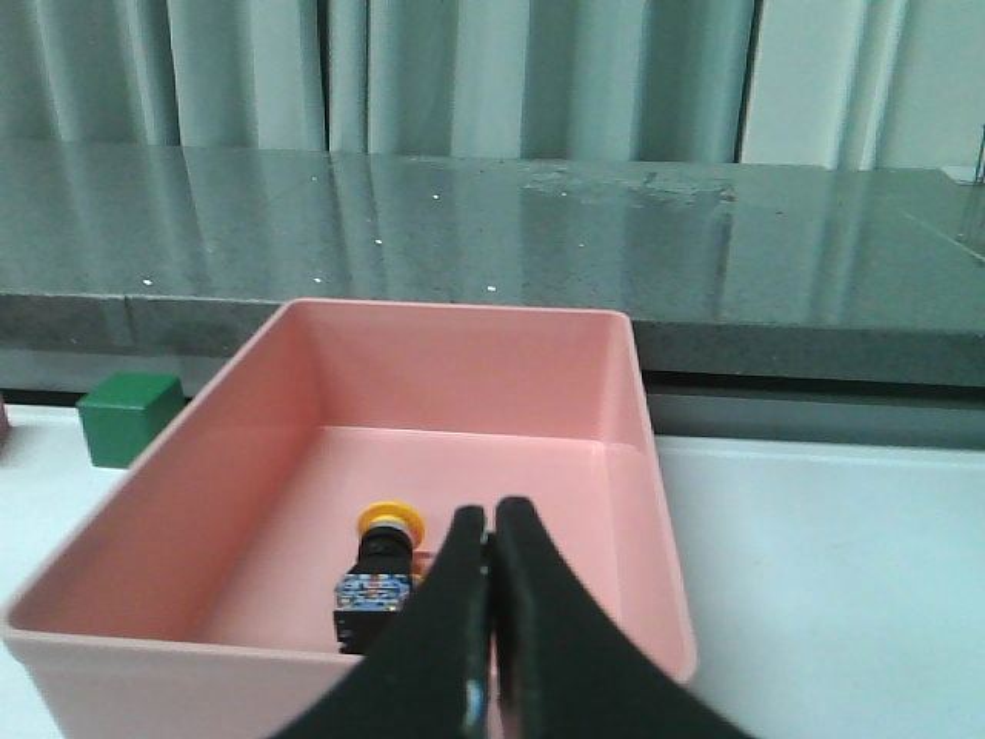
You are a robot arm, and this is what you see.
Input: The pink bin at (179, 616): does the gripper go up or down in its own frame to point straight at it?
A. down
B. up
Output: A
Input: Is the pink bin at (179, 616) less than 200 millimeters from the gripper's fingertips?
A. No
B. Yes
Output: A
